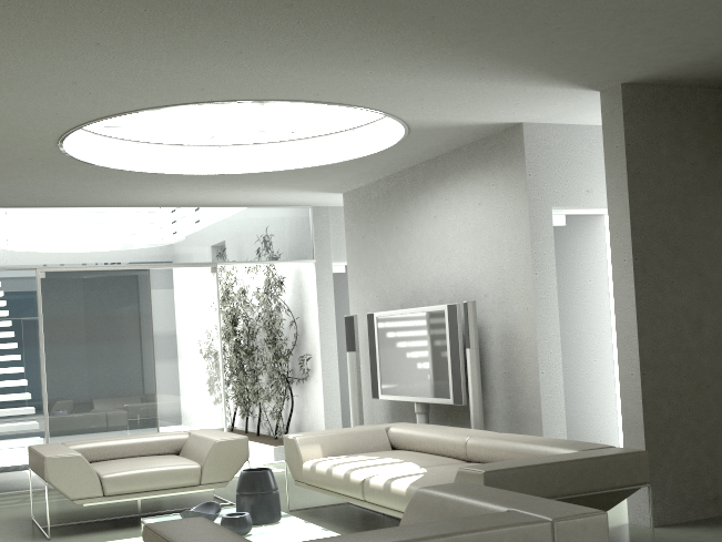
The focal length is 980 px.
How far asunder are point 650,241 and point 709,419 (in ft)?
3.89

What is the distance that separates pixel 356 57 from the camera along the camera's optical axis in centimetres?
514

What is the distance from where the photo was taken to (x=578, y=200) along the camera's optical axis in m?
7.18

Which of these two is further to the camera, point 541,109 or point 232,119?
point 232,119

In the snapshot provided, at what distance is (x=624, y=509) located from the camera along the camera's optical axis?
6535mm

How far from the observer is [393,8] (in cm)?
443

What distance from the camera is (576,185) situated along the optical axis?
7.18m

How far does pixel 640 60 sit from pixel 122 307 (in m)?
5.83

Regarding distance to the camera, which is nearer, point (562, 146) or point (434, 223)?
point (562, 146)

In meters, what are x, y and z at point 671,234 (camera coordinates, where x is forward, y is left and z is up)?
(6.16, -1.92, 0.22)

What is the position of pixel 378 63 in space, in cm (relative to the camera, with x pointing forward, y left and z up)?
(529, -9, 110)

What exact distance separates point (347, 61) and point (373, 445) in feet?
10.1

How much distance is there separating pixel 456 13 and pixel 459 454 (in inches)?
117

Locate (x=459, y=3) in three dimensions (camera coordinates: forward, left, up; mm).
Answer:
(4430, -435, 1179)

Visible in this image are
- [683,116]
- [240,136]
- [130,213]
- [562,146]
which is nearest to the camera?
[683,116]

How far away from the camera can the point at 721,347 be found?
6.25 m

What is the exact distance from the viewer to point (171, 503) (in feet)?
25.8

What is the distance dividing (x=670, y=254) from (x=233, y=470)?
3.42 meters

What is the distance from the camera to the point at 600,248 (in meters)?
7.44

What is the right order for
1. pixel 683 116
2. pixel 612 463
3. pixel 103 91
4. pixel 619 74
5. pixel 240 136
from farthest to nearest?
pixel 240 136
pixel 683 116
pixel 619 74
pixel 103 91
pixel 612 463

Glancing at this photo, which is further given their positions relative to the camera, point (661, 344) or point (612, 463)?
point (661, 344)

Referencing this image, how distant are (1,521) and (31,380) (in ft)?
6.60

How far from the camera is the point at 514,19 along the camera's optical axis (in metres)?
4.70
